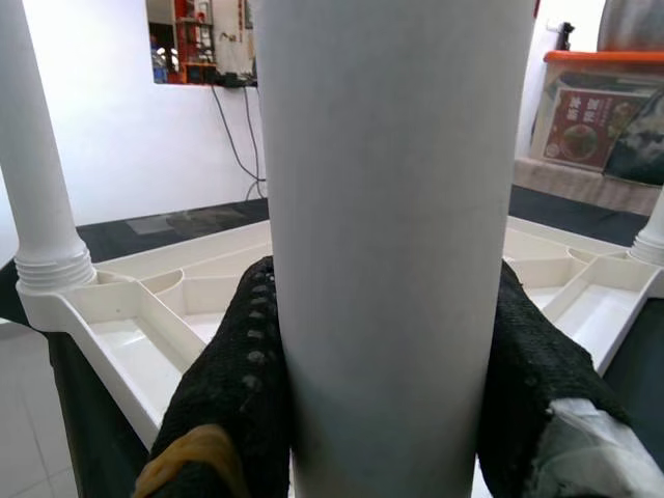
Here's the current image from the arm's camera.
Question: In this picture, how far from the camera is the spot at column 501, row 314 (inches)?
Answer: 2.6 in.

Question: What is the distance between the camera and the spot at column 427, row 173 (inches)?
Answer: 2.0 in.

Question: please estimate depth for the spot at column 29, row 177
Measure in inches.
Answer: 12.8 in.

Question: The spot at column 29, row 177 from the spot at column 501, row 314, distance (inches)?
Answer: 14.7 in.

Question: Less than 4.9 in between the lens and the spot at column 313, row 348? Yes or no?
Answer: Yes.

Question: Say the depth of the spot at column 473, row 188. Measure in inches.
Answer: 2.1 in.

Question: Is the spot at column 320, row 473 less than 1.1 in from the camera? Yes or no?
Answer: No.

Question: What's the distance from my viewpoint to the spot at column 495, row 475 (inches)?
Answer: 2.5 in.

